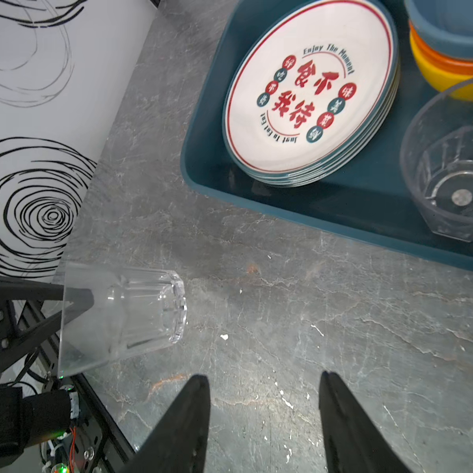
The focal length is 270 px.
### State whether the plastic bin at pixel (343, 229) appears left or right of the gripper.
right

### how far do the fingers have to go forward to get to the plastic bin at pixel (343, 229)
4.5 inches

